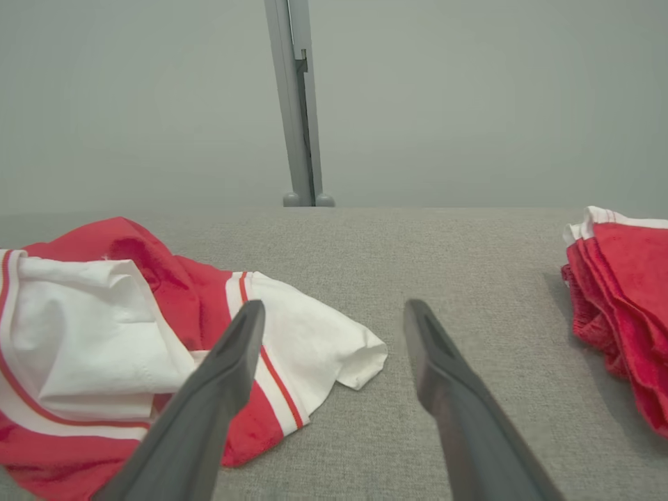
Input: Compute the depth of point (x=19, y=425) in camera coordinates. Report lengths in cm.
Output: Maybe 15 cm.
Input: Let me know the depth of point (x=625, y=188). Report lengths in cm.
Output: About 66 cm from the camera.
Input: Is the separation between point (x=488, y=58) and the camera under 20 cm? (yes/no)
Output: no
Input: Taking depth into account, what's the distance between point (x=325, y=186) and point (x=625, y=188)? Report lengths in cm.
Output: Close to 58 cm.
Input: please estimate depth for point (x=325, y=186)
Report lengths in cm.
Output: Depth: 74 cm.
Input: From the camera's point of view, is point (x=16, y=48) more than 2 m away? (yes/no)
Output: no
